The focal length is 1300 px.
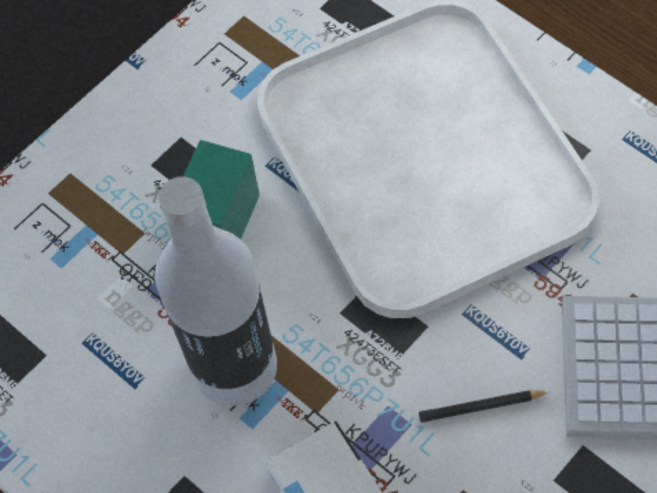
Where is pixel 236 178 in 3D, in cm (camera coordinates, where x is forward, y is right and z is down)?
(116.0, -8.2, -6.0)

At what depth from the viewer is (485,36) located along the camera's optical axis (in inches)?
51.27

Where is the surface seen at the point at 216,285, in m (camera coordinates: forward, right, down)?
(0.958, -0.082, 0.029)

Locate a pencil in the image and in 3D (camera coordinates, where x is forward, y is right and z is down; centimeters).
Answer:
(478,405), at (111.5, 13.0, 13.8)

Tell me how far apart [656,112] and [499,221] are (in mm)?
198

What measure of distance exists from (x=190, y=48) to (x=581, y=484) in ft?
1.910

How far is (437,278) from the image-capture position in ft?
3.875

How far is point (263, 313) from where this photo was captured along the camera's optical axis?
3.447ft

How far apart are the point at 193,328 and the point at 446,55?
45.0 centimetres

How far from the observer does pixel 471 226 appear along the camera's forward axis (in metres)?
1.205

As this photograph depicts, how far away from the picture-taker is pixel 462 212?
1212mm

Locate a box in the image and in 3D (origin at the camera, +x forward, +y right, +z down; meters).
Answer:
(327, 485), at (1.067, -0.001, 0.198)

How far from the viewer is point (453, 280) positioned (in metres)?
1.180

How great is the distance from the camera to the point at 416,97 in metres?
1.275

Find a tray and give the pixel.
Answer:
(426, 157)

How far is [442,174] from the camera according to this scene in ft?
4.044

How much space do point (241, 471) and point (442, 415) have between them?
18.0cm
